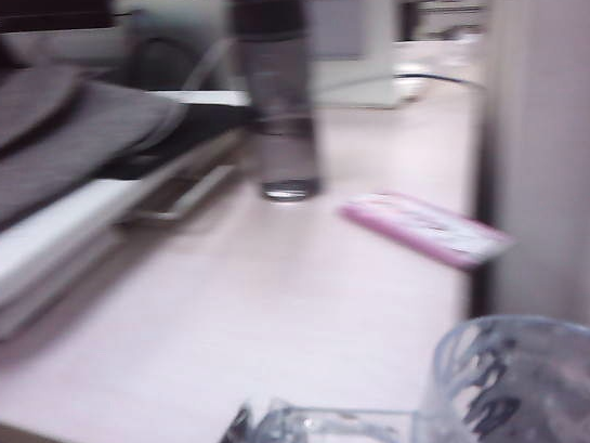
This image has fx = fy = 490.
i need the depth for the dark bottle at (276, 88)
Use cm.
42.6

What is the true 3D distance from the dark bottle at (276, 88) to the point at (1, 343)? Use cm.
28.2

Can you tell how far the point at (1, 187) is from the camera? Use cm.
38.8

